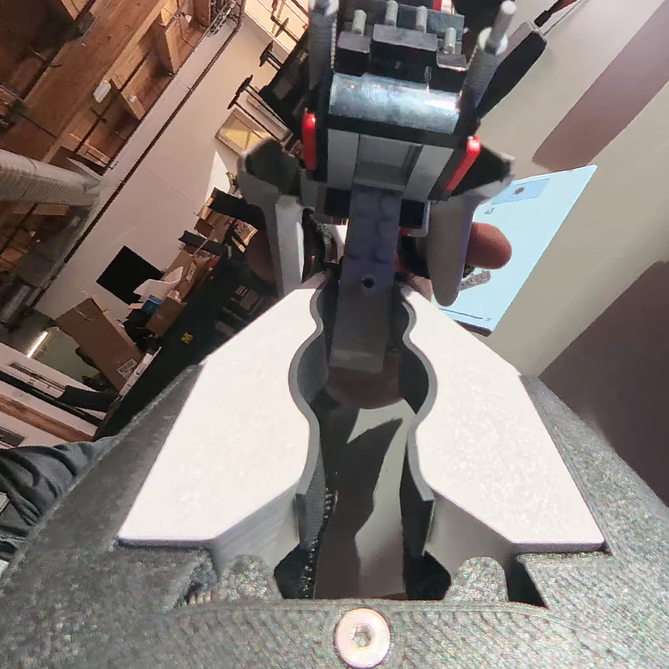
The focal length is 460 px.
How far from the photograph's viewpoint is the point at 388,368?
173 mm

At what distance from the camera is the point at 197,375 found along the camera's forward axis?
0.311 ft

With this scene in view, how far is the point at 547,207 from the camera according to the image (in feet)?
0.965

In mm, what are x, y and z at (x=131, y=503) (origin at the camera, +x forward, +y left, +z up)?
(71, 30, -25)

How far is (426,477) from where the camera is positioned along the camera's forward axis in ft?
0.239

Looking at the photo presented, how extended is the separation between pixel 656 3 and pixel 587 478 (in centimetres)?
41.9

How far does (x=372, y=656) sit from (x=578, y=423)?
0.054m

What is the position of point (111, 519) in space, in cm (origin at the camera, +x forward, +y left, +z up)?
(6.9, 3.2, -2.6)

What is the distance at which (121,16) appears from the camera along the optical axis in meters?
4.790

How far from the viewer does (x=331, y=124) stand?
108mm

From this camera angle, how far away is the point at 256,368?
0.097 m

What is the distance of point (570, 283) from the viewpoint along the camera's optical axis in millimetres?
240

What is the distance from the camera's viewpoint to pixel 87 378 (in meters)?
4.520

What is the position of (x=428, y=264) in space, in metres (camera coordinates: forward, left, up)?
(0.206, -0.043, 0.032)
